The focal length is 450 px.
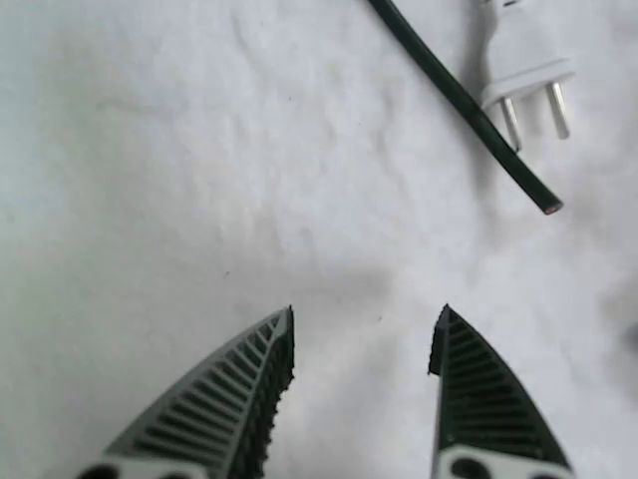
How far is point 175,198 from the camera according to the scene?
15.0 cm

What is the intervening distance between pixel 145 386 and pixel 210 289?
45 mm

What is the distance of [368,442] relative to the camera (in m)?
0.15

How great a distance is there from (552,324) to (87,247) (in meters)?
0.15

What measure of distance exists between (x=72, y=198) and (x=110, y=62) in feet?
0.16

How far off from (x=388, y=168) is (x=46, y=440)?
163 mm

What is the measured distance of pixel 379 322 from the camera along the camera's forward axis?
5.63 inches

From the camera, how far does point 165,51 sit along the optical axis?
14.4 cm

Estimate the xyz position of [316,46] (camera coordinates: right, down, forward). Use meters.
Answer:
(-0.001, -0.059, 0.136)

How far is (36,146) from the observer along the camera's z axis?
157 millimetres

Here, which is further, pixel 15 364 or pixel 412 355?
pixel 15 364

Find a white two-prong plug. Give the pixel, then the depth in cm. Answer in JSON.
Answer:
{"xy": [523, 81], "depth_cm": 11.8}

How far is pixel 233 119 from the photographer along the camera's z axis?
143 mm

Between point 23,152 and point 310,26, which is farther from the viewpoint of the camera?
point 23,152

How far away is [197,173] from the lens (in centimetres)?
14.8

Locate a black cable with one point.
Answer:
(449, 90)

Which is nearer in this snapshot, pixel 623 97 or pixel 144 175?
pixel 623 97

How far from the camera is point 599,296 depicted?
13.1cm

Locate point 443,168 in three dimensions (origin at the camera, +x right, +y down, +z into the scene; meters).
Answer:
(0.037, -0.022, 0.134)
